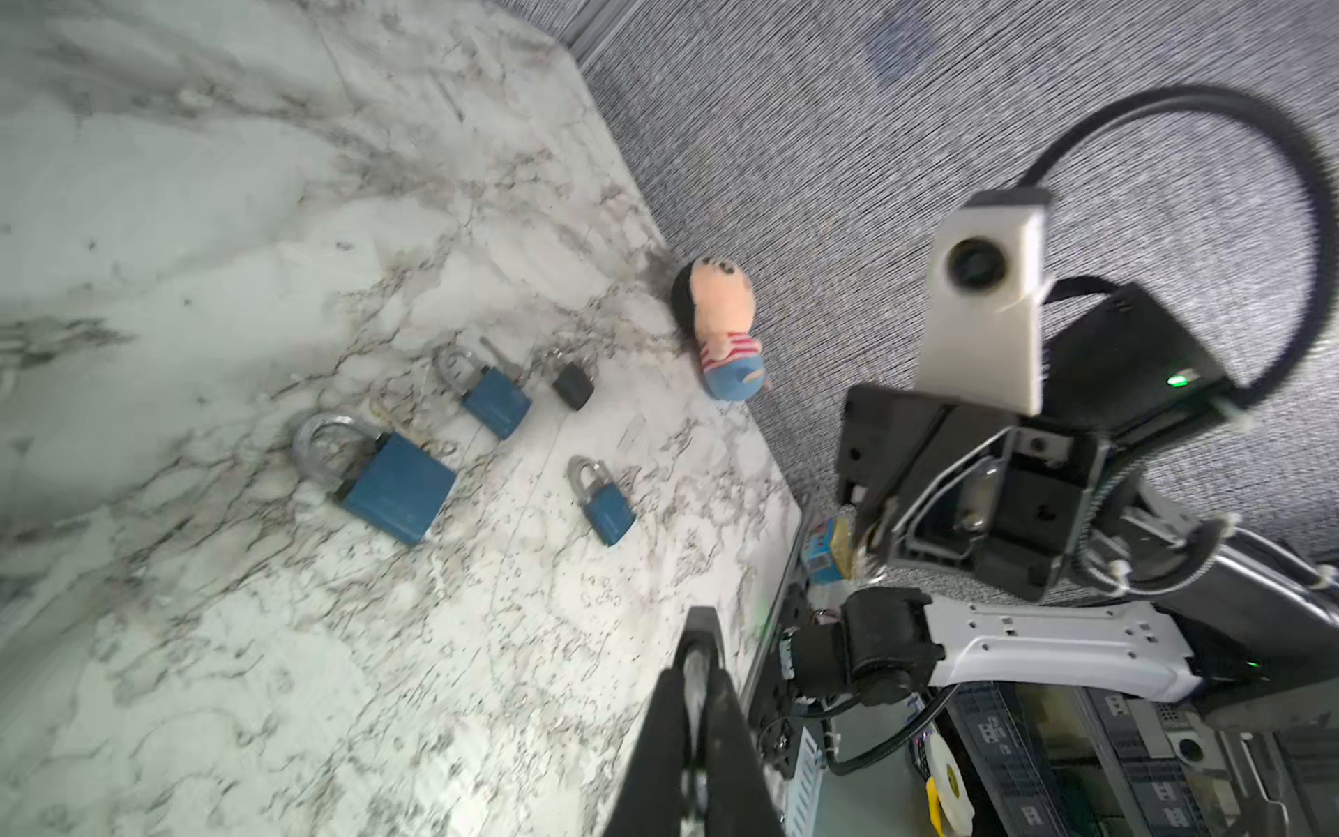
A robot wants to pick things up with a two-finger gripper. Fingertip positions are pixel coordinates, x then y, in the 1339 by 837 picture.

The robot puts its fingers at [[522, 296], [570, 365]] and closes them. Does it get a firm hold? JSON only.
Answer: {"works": false, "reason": "finger_hits_object"}

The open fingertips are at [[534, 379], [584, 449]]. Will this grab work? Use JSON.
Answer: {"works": false, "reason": "misses"}

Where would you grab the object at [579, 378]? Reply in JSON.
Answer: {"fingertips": [[552, 358], [592, 409]]}

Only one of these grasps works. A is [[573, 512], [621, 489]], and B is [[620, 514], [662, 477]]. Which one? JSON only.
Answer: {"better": "A", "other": "finger_hits_object"}

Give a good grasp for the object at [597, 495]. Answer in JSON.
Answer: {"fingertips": [[564, 524], [633, 492]]}

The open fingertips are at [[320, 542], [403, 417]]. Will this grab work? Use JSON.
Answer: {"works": true}

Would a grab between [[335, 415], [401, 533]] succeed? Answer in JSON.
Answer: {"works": false, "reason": "too_narrow"}

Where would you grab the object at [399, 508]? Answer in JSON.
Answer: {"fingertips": [[326, 531], [403, 428]]}

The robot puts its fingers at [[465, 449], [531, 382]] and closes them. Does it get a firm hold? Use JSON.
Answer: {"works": true}

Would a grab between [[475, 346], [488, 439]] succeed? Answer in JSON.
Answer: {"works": false, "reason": "slips"}

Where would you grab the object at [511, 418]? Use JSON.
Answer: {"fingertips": [[456, 366], [526, 434]]}

